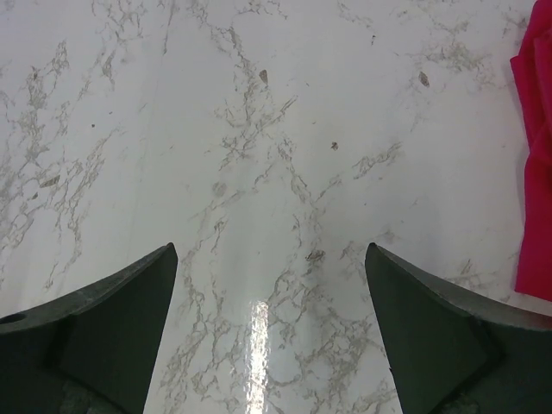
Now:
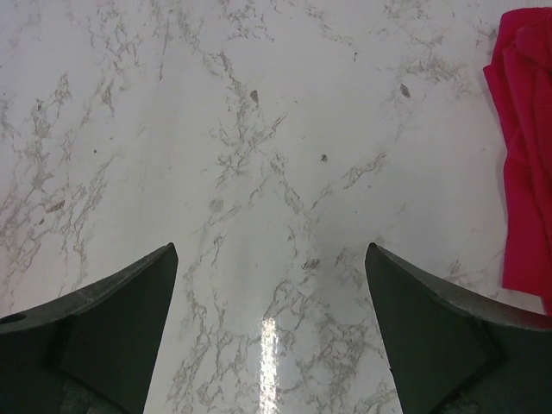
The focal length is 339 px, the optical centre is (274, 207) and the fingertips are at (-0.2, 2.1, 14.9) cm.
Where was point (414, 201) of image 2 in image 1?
[427, 196]
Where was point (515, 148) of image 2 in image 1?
[539, 146]
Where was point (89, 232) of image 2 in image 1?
[84, 210]
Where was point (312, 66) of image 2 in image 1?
[326, 48]
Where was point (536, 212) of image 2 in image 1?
out of view
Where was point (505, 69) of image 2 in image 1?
[535, 60]
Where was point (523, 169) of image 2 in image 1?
[546, 169]
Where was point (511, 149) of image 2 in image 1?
[535, 147]
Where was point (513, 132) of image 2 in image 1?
[538, 129]
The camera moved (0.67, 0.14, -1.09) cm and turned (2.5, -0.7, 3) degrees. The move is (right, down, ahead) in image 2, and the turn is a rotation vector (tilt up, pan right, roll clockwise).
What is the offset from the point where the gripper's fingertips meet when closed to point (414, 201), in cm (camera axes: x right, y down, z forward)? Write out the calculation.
Same point in image 1: (427, 196)
Lens distortion: small
Corrected for the turn = (427, 196) rotated by (-2.5, 0.7, -3) degrees = (431, 203)
Shift in x = 431 - 414 = 17 px
Pixels from centre = 431 - 274 = 157 px
Depth = (focal length * move right - pixels from centre * move ahead) / shift = (339 * 0.67 - 157 * (-1.09)) / 17 = (227.13 - (-171.13)) / 17 = 398.26 / 17 = 23.4 cm
Right of the camera = (x - centre x) * depth / focal length = (414 - 274) * 23.4 / 339 = 9.7 cm
Down from the camera = (y - centre y) * depth / focal length = (201 - 207) * 23.4 / 339 = -0.4 cm
From the fingertips = (right, down, depth) - fingertips = (9.7, -0.4, 23.4) - (-0.2, 2.1, 14.9) = (9.9, -2.5, 8.5) cm
Is that point where the fingertips would close? no
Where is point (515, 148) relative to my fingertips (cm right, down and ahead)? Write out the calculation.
Same point in image 1: (539, 146)
Lens distortion: small
Corrected for the turn = (539, 146) rotated by (-2.5, 0.7, -3) degrees = (540, 147)
Shift in x = 540 - 515 = 25 px
Pixels from centre = 540 - 274 = 266 px
Depth = (focal length * move right - pixels from centre * move ahead) / shift = (339 * 0.67 - 266 * (-1.09)) / 25 = (227.13 - (-289.94)) / 25 = 517.07 / 25 = 20.7 cm
Right of the camera ≈ 14.9 cm
Down from the camera ≈ -3.7 cm
From the fingertips = (right, down, depth) - fingertips = (14.9, -3.7, 20.7) - (-0.2, 2.1, 14.9) = (15.1, -5.8, 5.8) cm
Is that point where the fingertips would close? no
